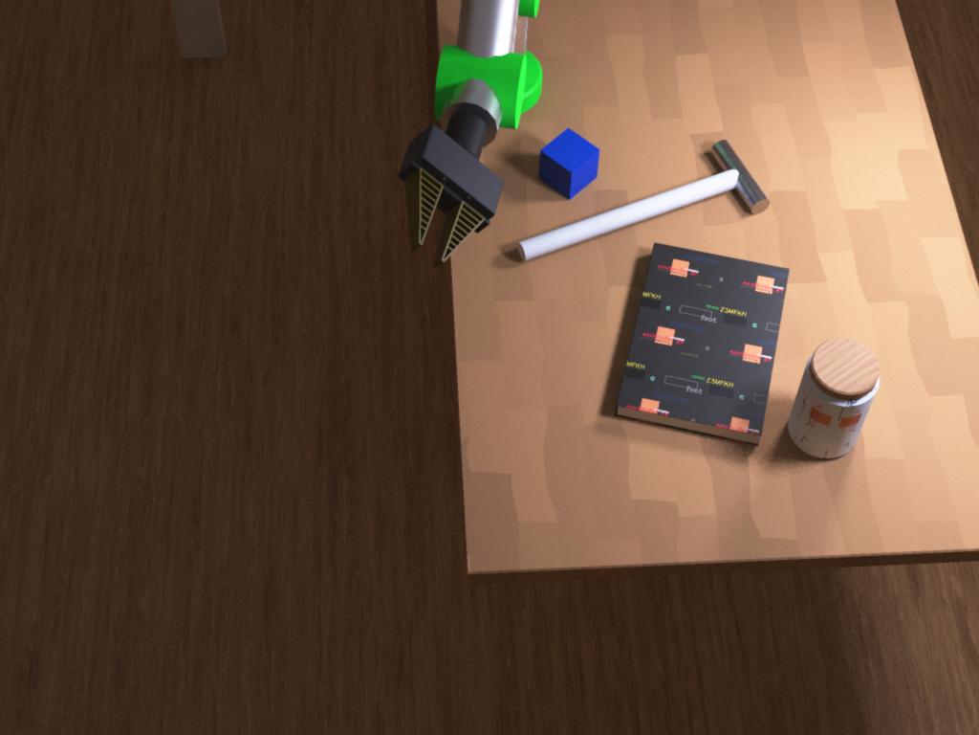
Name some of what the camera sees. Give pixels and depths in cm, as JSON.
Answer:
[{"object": "jar", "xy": [834, 398], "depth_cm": 168.1}, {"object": "hammer", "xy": [657, 205], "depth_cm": 195.8}]

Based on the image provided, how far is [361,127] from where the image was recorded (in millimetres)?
3113

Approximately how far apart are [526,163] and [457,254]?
0.176 meters

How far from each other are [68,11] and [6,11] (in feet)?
0.432

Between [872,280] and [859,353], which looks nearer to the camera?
[859,353]

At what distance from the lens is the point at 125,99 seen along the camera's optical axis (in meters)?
3.149

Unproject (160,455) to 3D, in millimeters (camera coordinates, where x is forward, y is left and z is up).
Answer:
(2682, 572, -152)

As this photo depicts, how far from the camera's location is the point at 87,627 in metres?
2.501

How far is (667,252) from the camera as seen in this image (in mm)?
1917

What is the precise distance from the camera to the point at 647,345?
1838 millimetres

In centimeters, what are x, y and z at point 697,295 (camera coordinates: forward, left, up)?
(188.0, -25.3, 8.8)

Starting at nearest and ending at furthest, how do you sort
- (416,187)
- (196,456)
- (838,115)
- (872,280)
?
(416,187), (872,280), (838,115), (196,456)

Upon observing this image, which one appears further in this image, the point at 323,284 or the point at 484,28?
the point at 323,284

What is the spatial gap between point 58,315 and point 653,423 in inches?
56.81

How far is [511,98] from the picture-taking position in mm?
1717

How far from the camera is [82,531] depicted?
8.521 feet

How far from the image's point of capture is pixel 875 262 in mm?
1940

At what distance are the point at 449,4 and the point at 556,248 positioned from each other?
1.540 feet
